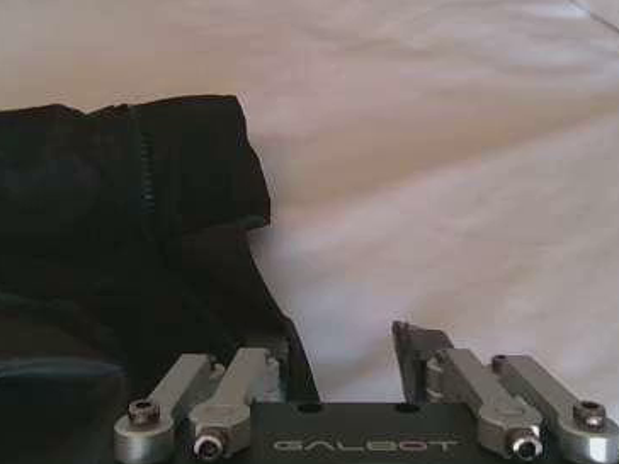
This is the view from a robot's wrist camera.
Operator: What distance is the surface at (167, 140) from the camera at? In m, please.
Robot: Somewhere near 0.305 m.
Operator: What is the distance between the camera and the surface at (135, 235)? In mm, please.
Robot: Approximately 279 mm.
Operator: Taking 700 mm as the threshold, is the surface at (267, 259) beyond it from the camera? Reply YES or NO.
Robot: NO
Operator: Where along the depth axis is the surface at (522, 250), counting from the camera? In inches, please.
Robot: Somewhere near 11.6 in.
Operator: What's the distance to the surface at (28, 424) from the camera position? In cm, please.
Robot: Around 21.2 cm.
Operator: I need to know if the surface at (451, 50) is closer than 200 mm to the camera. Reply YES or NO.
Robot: NO
